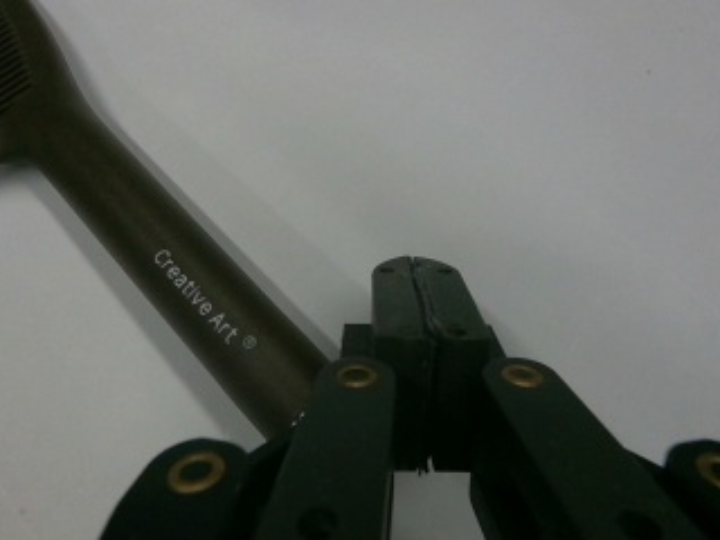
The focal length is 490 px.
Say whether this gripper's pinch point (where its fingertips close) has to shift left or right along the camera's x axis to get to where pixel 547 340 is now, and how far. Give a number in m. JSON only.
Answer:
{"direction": "right", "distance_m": 0.034}

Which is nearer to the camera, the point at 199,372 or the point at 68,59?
the point at 199,372

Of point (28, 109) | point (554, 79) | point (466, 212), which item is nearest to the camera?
point (28, 109)

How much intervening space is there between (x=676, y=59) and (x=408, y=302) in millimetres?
141

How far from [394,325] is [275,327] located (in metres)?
0.022

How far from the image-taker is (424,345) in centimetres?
7.3

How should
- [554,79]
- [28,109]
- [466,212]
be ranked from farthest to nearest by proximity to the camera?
[554,79]
[466,212]
[28,109]

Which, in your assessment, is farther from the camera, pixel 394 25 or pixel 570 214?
pixel 394 25

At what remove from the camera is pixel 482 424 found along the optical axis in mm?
69

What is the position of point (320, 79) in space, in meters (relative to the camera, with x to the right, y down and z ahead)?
(-0.012, -0.056, 0.145)

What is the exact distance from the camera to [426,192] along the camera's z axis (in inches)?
5.17

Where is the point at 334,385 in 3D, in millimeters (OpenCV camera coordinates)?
(-3, 16, 66)

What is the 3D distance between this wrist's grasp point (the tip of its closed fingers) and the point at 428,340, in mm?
39

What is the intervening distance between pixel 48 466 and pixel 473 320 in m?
0.091

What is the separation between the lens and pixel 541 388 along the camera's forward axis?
0.066 metres

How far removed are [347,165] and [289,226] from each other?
0.079 feet

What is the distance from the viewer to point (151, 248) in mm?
90

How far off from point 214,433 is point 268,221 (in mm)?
52

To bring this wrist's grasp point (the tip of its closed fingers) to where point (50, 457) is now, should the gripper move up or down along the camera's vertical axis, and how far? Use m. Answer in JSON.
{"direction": "down", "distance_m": 0.032}

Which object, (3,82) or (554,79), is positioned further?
(554,79)

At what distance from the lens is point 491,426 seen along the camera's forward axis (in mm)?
65

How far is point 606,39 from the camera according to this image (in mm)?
158

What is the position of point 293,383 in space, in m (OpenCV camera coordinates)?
(-0.011, 0.019, 0.081)

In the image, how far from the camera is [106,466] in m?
0.101

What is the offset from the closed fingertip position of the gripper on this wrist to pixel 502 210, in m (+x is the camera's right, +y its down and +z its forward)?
(0.027, -0.022, 0.018)

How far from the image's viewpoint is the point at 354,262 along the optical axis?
12.2 centimetres

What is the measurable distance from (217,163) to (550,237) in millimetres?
91
